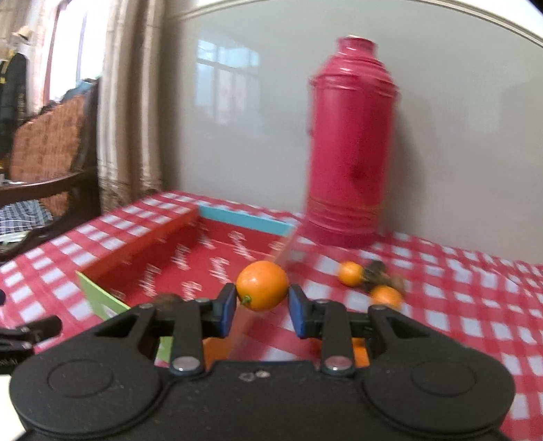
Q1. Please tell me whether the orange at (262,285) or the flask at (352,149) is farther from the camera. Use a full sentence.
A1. In this photo, of the orange at (262,285) and the flask at (352,149), the more distant one is the flask.

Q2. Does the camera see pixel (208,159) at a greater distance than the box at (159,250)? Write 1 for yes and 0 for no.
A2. 1

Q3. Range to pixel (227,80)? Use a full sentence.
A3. The scene depth at pixel (227,80) is 57.9 cm.

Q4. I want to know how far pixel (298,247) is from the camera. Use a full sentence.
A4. The camera is separated from pixel (298,247) by 41.3 cm.

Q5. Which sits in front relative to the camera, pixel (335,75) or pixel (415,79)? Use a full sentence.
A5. Between pixel (335,75) and pixel (415,79), the one more in the foreground is pixel (335,75).

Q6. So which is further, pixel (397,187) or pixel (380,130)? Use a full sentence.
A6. Out of pixel (397,187) and pixel (380,130), the one further from the camera is pixel (397,187).

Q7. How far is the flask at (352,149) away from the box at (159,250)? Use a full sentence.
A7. As the crow flies, the flask at (352,149) to the box at (159,250) is 31.5 cm.

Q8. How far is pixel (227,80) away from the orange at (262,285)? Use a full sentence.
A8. Pixel (227,80) and the orange at (262,285) sit about 60.1 cm from each other.

